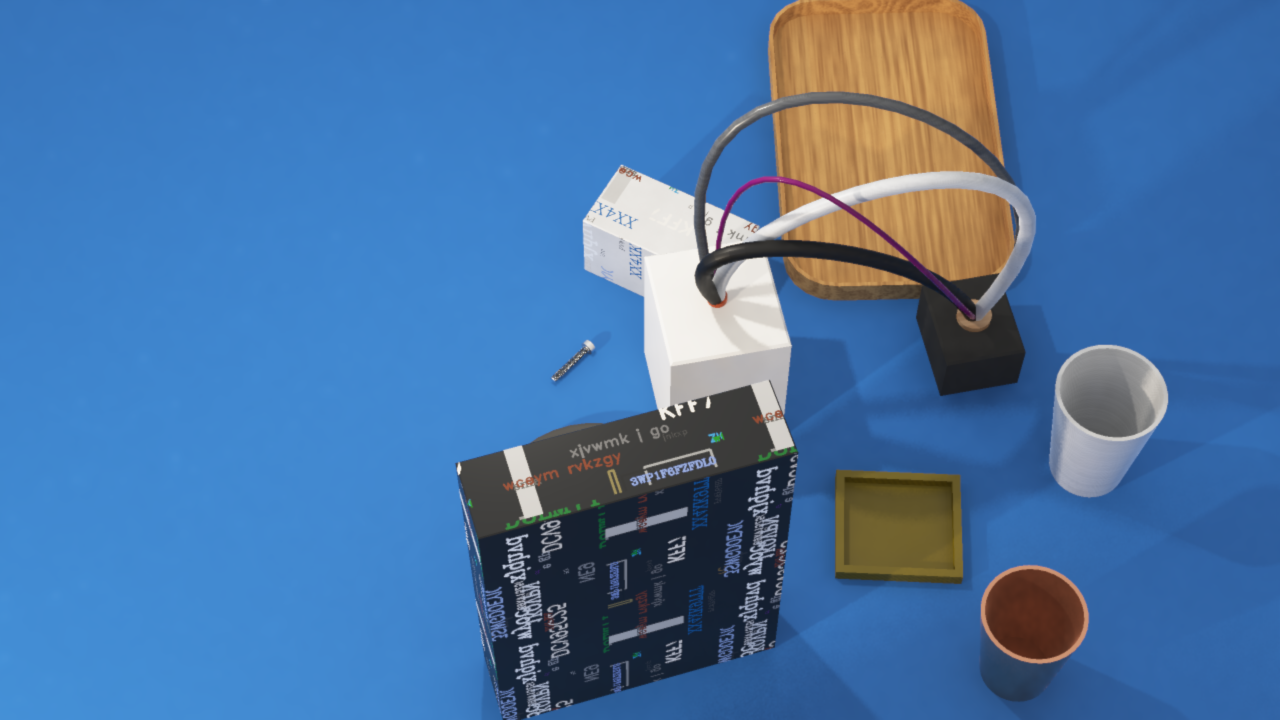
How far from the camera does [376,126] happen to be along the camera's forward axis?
1936 mm

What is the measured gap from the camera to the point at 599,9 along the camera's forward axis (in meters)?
2.003

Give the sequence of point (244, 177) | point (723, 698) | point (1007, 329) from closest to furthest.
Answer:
point (723, 698) < point (1007, 329) < point (244, 177)

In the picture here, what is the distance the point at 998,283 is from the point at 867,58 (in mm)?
340

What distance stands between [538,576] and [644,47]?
0.670m

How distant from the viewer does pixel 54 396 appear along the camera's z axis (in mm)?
1796

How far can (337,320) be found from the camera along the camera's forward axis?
183.3 cm

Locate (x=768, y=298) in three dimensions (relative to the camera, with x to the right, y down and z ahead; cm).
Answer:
(9.6, -4.6, 167.6)

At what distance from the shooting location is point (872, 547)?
1722 mm

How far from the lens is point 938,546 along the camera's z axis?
5.650 feet

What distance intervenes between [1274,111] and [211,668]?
1012mm

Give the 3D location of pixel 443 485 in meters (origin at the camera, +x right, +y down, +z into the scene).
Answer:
(-0.153, 0.098, 1.754)

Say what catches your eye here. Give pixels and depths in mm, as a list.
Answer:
- tray [884,144]: 1921 mm

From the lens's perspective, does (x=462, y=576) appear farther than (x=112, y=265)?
No

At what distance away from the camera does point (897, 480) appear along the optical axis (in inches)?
68.69

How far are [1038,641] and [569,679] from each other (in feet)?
1.158

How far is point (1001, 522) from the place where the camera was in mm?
1736
